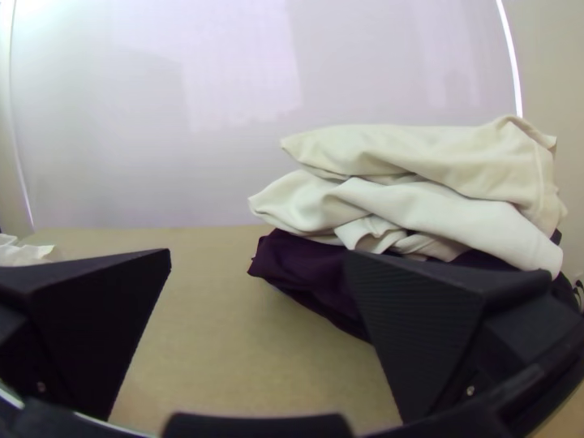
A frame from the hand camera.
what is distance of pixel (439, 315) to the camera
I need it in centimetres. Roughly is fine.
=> I'd estimate 6 cm.
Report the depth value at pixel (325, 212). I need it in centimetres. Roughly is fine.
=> Around 25 cm.
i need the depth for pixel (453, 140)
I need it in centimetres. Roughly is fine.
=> It's 19 cm away.
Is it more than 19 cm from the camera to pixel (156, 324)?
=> yes
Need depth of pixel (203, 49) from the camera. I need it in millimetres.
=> About 576 mm.
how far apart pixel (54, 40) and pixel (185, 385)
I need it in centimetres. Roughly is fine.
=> About 115 cm.
